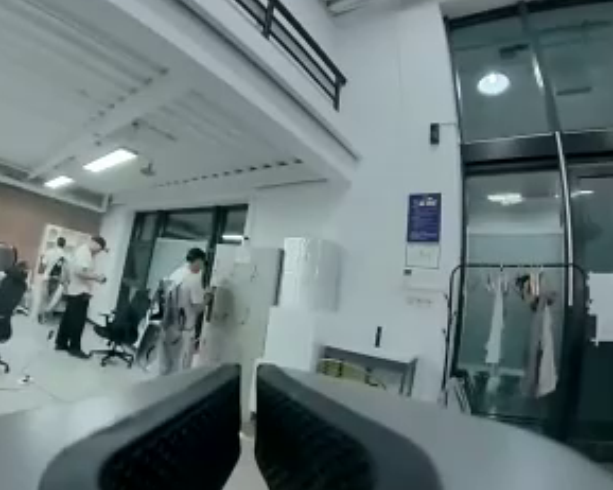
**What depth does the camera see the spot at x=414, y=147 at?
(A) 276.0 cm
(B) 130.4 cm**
(A) 276.0 cm

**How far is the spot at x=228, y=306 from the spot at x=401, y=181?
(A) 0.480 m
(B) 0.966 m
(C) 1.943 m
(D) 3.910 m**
(C) 1.943 m

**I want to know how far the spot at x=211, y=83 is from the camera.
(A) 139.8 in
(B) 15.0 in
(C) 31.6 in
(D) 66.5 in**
(D) 66.5 in

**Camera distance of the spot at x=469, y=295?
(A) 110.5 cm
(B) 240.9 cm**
(B) 240.9 cm

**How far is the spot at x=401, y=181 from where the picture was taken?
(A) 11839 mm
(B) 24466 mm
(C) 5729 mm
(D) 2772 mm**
(D) 2772 mm

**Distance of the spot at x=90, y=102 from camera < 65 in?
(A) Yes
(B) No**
(B) No

